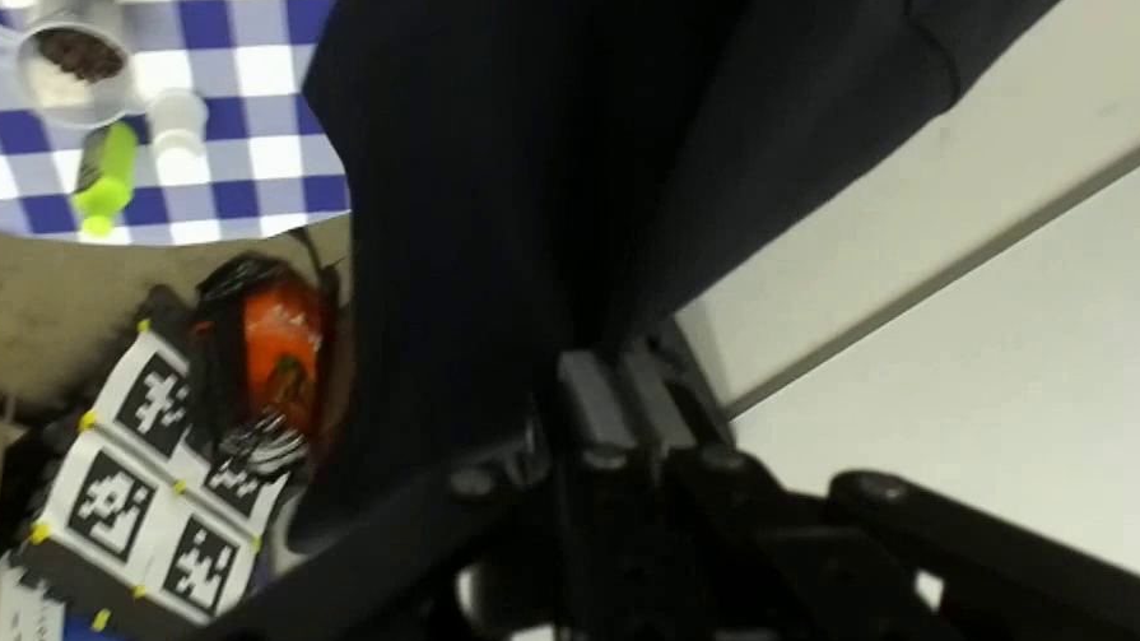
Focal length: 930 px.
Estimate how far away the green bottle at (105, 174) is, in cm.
77.9
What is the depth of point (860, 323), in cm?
146.5
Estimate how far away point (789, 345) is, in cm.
155.0
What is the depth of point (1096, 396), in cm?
118.1
